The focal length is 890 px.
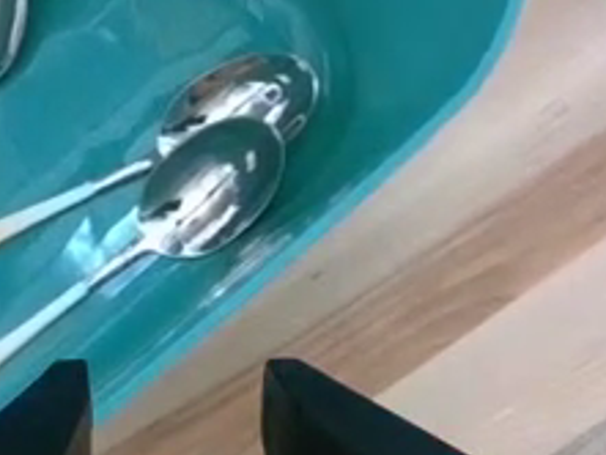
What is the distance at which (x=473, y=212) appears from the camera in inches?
11.74

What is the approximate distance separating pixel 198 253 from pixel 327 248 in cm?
4.3

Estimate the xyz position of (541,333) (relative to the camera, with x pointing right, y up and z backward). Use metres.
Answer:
(0.070, -0.033, -0.295)

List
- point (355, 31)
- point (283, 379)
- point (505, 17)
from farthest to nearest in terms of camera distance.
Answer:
point (355, 31) > point (505, 17) > point (283, 379)

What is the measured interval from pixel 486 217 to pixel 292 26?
86 millimetres

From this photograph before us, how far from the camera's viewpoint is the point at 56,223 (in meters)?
0.282

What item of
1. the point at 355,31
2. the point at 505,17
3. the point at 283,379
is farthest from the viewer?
the point at 355,31

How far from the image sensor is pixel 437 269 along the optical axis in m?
0.295

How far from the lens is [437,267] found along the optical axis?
0.295m

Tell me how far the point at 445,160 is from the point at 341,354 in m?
0.070

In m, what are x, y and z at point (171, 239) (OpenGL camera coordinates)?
(-0.041, -0.004, -0.271)

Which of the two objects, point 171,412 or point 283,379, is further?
point 171,412

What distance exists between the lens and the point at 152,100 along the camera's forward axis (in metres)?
0.290

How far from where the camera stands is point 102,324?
27.9cm

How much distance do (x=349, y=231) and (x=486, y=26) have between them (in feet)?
0.385

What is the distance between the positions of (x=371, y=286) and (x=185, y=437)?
0.076 metres

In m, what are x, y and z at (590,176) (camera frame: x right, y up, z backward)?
(0.086, 0.016, -0.303)

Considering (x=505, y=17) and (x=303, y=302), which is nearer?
(x=505, y=17)

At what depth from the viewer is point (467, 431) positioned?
0.289m

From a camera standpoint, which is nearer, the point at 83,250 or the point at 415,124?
the point at 415,124

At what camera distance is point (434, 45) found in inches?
8.58

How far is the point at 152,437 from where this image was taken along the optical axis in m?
0.279

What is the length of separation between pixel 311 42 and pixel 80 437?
223 millimetres
